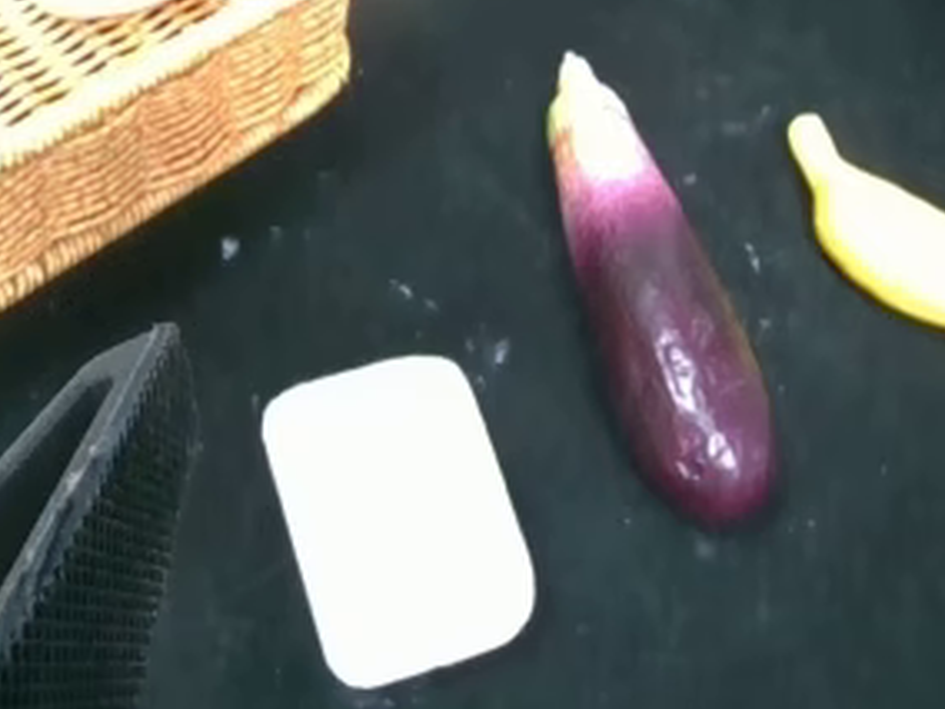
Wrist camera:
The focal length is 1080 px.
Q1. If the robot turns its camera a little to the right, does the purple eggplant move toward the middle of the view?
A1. yes

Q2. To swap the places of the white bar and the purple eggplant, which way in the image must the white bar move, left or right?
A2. right

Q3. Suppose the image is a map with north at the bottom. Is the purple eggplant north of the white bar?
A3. no

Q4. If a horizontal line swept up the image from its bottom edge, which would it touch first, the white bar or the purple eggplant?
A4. the white bar

